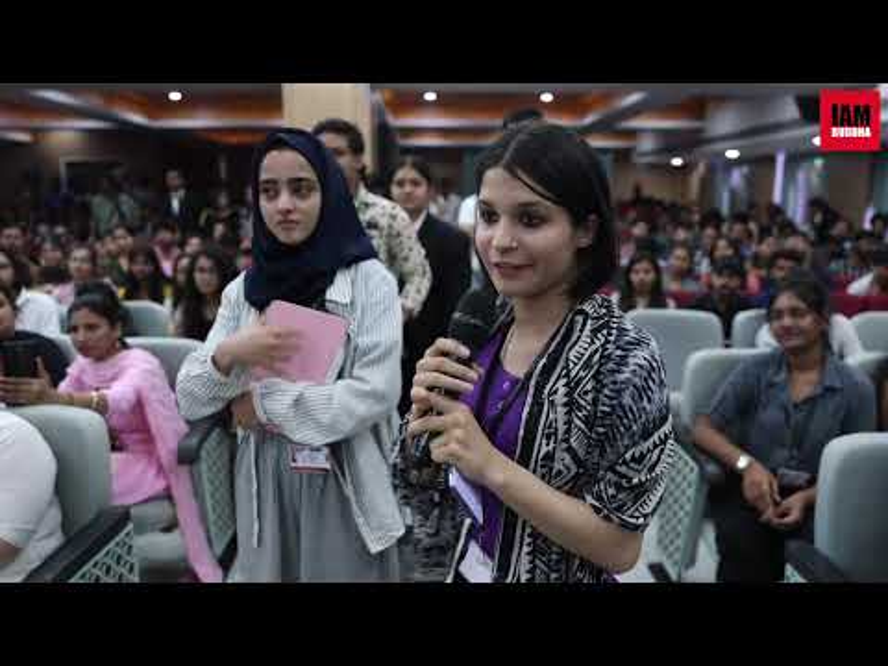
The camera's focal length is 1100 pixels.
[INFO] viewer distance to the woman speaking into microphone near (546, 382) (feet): 5.3
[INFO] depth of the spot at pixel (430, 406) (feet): 5.3
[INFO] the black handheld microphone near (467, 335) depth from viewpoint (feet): 5.7
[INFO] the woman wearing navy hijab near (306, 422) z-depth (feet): 7.3
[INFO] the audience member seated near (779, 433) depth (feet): 10.2
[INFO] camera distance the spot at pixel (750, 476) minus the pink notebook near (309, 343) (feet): 3.0
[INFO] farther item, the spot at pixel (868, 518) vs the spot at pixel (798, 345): spot at pixel (798, 345)
